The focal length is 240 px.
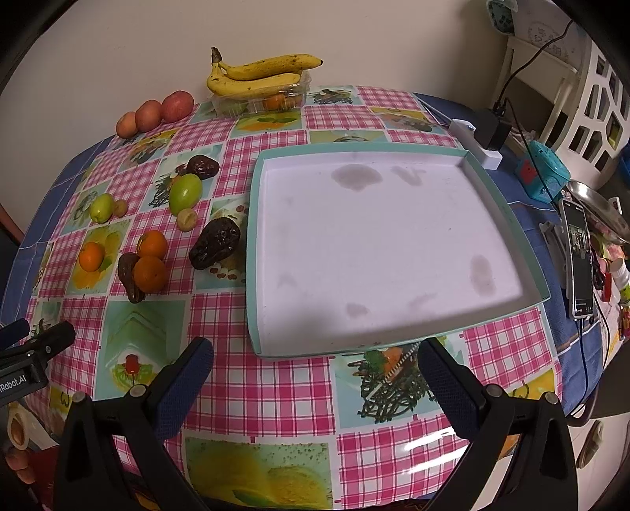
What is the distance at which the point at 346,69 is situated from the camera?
395 mm

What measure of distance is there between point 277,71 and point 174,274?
388 mm

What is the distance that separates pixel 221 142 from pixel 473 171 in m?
0.369

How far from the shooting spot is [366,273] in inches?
8.12

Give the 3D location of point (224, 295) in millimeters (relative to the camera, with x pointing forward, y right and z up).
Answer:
(203, -79, -22)

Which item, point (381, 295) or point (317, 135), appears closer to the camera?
point (381, 295)

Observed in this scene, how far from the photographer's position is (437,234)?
0.737 feet

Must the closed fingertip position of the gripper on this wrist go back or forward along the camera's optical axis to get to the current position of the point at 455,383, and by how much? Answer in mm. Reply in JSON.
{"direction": "back", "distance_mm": 62}

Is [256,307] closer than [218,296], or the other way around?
[256,307]

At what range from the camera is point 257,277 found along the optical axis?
199 mm

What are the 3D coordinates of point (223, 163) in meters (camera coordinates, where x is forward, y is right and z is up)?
(0.292, -0.125, 0.146)

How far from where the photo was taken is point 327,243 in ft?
0.729

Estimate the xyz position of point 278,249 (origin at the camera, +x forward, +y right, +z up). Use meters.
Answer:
(0.220, -0.033, 0.019)

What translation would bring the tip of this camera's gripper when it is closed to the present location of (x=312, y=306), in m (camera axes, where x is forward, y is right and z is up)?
(0.065, -0.002, 0.007)

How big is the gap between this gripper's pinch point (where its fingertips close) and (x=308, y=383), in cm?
6.0

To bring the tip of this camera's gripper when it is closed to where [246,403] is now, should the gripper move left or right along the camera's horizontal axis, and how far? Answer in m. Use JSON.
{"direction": "left", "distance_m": 0.052}

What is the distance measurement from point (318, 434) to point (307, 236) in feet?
0.561

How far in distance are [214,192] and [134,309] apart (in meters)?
0.164

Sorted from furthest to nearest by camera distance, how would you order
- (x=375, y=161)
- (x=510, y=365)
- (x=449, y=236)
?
1. (x=375, y=161)
2. (x=449, y=236)
3. (x=510, y=365)

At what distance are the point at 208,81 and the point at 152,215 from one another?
0.264 m

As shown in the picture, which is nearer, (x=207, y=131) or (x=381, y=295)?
(x=381, y=295)

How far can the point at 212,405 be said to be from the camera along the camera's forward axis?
155 mm

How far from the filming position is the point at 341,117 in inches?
13.10

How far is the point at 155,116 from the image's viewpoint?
36.8 cm

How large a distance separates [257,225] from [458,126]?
38.4 centimetres

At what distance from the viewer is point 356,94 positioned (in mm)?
404

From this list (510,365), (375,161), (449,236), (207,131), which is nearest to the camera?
(510,365)
